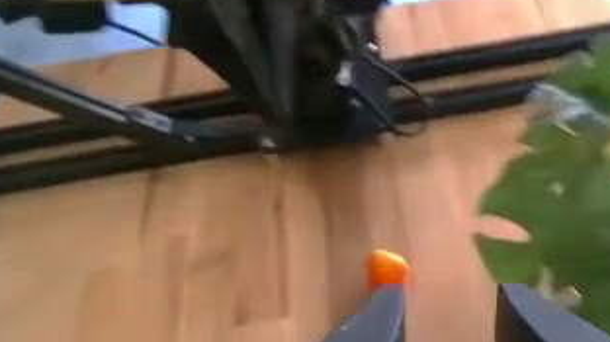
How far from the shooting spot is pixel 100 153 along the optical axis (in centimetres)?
63.1

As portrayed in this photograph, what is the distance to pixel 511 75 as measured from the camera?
1.960ft

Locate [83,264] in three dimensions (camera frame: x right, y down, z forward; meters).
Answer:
(-0.185, 0.080, 0.565)

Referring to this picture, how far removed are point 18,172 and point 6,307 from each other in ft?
0.456

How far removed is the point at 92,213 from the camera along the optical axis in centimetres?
60.1

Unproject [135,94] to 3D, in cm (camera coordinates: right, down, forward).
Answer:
(-17.3, -7.9, 69.7)

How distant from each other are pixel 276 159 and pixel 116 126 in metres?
0.141

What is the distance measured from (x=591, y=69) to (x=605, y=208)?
8.7cm

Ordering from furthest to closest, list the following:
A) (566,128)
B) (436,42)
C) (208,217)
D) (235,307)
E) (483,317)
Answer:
1. (436,42)
2. (208,217)
3. (235,307)
4. (483,317)
5. (566,128)

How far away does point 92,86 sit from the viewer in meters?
0.721

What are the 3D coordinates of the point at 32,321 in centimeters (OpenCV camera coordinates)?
(-21.6, 12.2, 53.9)

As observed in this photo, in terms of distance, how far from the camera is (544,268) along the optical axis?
0.958 ft

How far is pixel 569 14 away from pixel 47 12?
51.9 cm

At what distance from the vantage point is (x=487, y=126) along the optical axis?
56.8cm

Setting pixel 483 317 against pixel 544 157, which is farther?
pixel 483 317

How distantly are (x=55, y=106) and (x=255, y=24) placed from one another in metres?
0.312

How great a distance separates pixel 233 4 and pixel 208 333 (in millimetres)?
281

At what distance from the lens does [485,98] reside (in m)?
0.579

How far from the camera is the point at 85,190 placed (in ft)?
2.045

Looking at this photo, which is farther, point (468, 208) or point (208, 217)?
point (208, 217)

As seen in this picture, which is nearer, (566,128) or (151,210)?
(566,128)

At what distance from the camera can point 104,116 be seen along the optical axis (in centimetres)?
57.3

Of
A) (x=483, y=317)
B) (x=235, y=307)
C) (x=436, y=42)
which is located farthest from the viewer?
(x=436, y=42)
